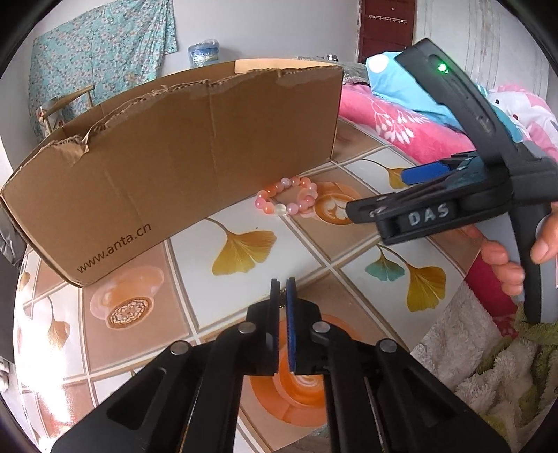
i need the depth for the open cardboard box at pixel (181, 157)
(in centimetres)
12.5

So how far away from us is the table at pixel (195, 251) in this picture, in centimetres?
15.2

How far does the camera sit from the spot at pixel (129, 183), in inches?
4.3

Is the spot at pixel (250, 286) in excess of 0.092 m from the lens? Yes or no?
yes

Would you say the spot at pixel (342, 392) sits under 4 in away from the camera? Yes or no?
yes

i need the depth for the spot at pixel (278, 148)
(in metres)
0.174

